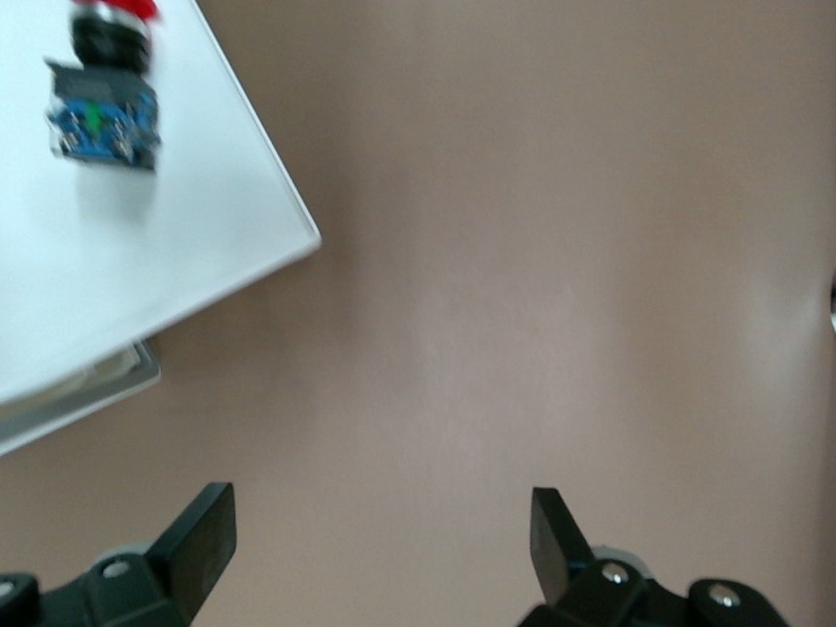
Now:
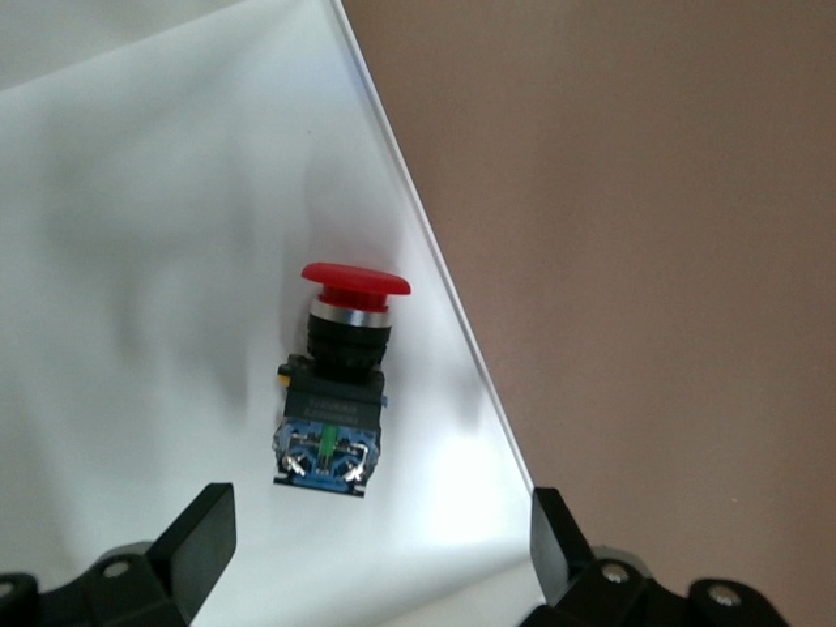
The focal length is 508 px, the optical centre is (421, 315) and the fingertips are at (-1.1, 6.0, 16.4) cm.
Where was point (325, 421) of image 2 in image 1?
[88, 98]
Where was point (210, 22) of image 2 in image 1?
out of view
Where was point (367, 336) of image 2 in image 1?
[116, 29]
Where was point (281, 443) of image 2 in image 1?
[52, 119]
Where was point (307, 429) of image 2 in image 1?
[72, 106]
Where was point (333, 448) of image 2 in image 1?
[99, 124]
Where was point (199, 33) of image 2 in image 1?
out of view
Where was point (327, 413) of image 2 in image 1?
[88, 91]
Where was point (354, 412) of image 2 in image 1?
[113, 91]
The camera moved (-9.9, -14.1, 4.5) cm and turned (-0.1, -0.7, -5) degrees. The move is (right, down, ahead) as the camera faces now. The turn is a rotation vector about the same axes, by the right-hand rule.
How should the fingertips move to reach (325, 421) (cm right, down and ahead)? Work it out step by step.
Same point in image 1: (88, 98)
Lens distortion: small
Without the rotation = (88, 98) rotated by (0.1, 0.7, 5) degrees = (117, 71)
Disparity in y = 71 − 421 = -350 px
Pixels from centre = 71 − 315 = -244 px
Depth = (focal length × move down − pixels from centre × move ahead) ÷ disparity = (508 × (-14.1) − (-244) × 4.5) ÷ (-350) = (-7162.8 − (-1098)) ÷ (-350) = -6064.8 ÷ (-350) = 17.3 cm
Right of the camera = (x − centre x) × depth ÷ focal length = (325 − 421) × 17.3 ÷ 508 = -3.3 cm
Down from the camera = (y − centre y) × depth ÷ focal length = (421 − 315) × 17.3 ÷ 508 = 3.6 cm
Offset = (right, down, depth) − fingertips = (-3.3, 3.6, 17.3) − (-1.1, 6.0, 16.4) = (-2.2, -2.4, 0.9) cm
Is that point where the fingertips would close? no
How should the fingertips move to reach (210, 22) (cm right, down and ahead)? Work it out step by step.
Same point in image 1: out of view, so can't triangulate
Depth ≈ 18.4 cm
Right of the camera ≈ -7.7 cm
Down from the camera ≈ -10.8 cm
Offset = (right, down, depth) − fingertips = (-7.7, -10.8, 18.4) − (-1.1, 6.0, 16.4) = (-6.6, -16.8, 2.0) cm
Is that point where the fingertips would close? no
